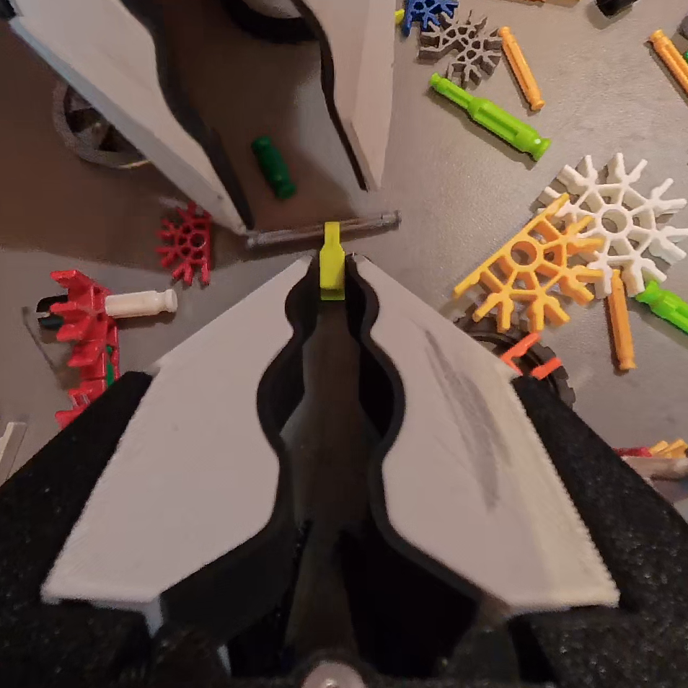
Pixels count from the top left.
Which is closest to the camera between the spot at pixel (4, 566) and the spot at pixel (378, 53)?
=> The spot at pixel (4, 566) is the nearer one.
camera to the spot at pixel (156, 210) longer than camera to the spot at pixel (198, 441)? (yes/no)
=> Yes
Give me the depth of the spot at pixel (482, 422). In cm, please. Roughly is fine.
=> That's 9cm.
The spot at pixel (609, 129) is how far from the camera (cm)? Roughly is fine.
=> Roughly 16cm.
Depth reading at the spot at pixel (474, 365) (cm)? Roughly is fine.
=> I'd say 10cm.
